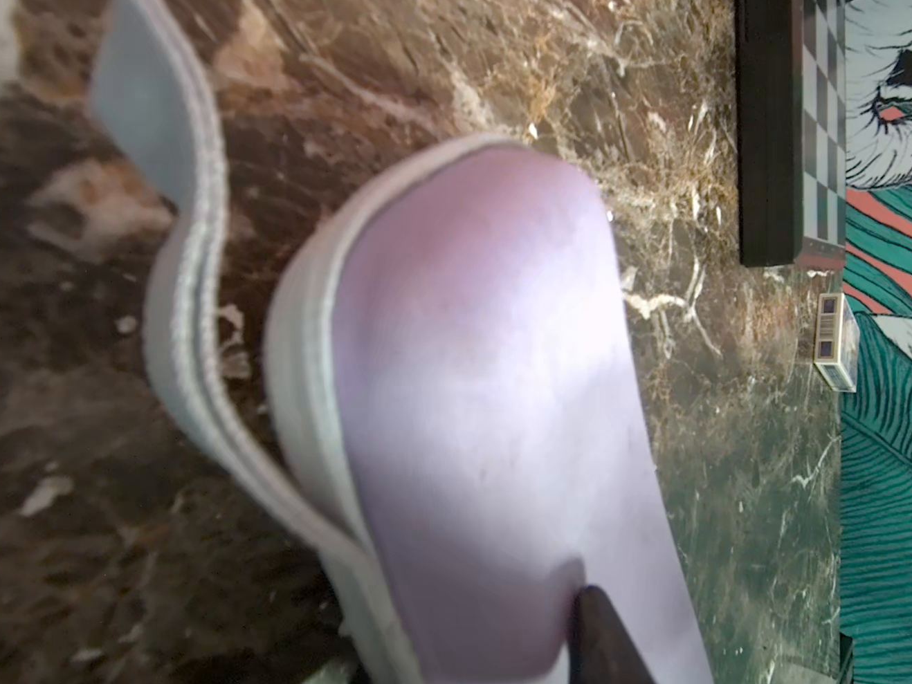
### How far off are the gripper fingertips from the checkered board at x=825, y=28?
About 37.8 centimeters from the checkered board.

